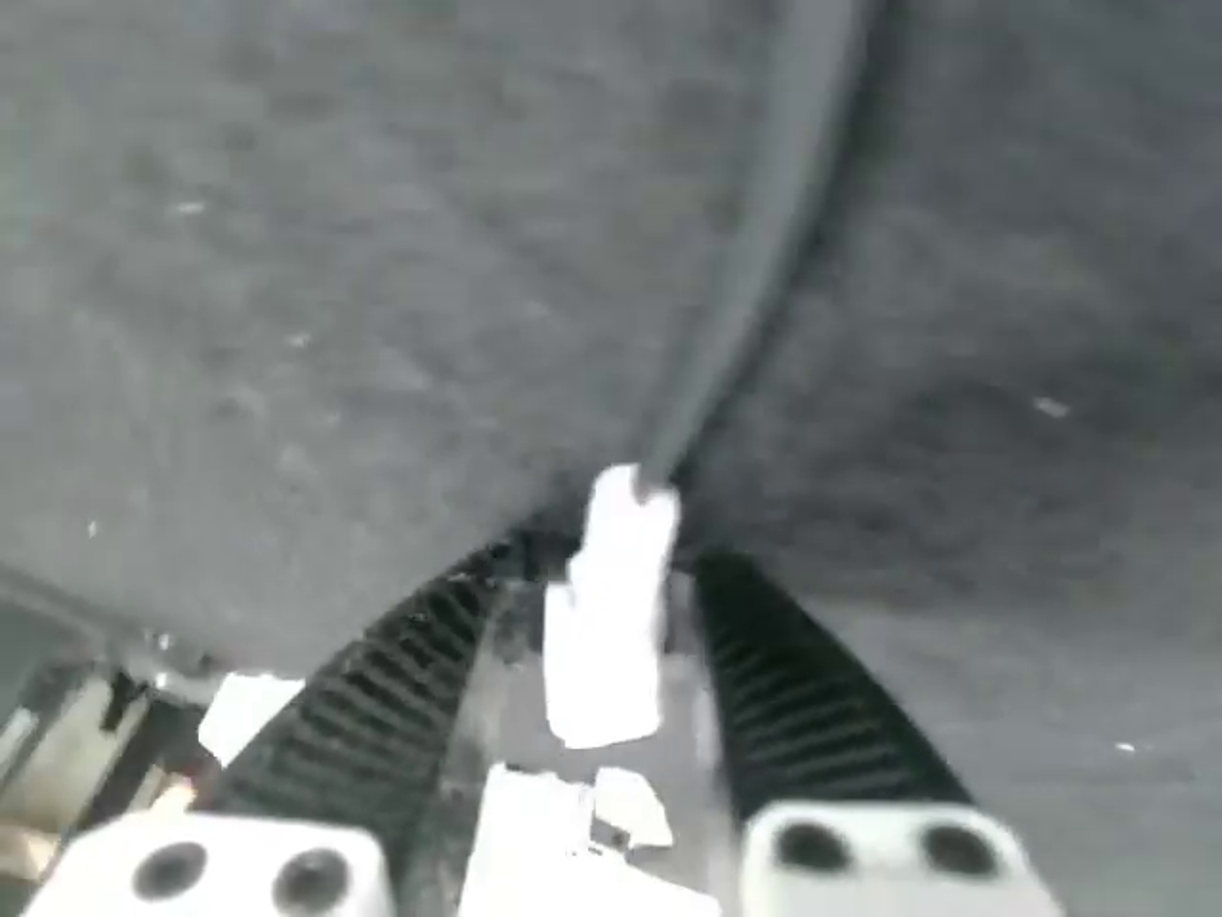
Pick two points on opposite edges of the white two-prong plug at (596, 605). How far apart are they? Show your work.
True size ≈ 1.7 cm
Endpoints: (544, 601), (662, 611)
Size in pixels = √((662 − 544)² + (611 − 601)²) = 118 px
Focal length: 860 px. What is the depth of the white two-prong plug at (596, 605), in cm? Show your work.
Depth = focal length × true size ÷ size in pixels = 860 × 1.7 ÷ 118 = 12.4 cm
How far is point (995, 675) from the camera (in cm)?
12.8
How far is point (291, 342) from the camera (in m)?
0.106
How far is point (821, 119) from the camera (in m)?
0.066
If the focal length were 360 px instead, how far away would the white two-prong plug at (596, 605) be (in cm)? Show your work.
Depth = focal length × true size ÷ size in pixels = 360 × 1.7 ÷ 118 = 5.2 cm
